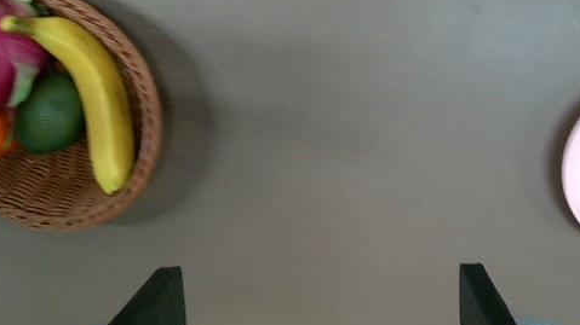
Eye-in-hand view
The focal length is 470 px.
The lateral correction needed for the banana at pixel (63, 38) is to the left.
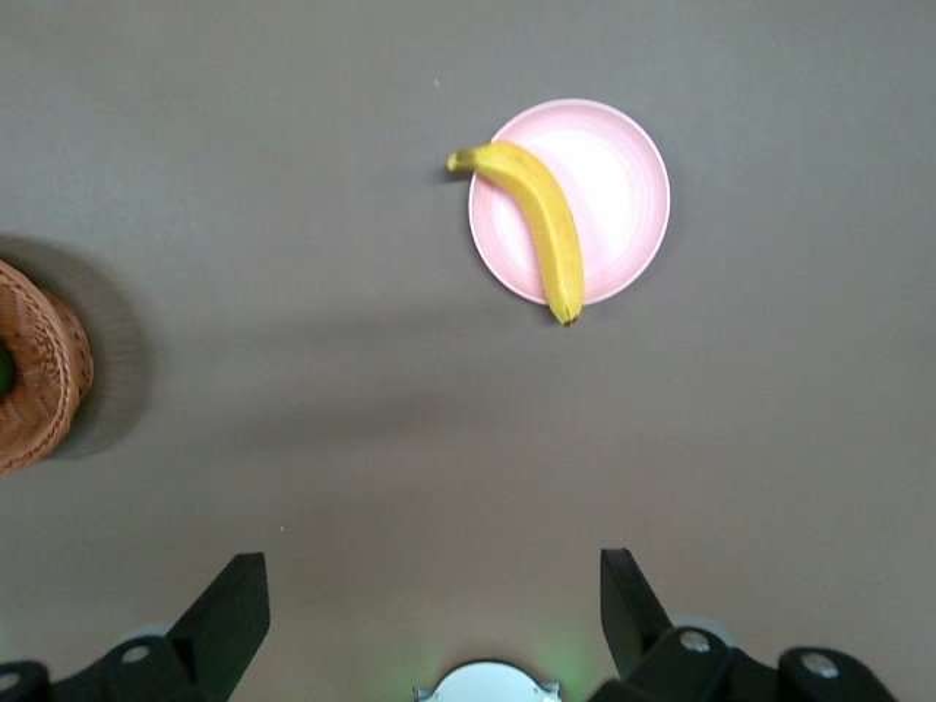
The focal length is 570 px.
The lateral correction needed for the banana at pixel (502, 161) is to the right.
